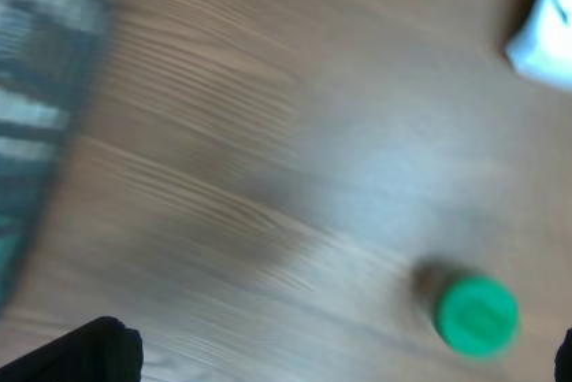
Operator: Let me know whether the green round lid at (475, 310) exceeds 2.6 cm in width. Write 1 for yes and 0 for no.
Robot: 1
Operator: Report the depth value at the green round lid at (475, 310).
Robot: Approx. 355 mm
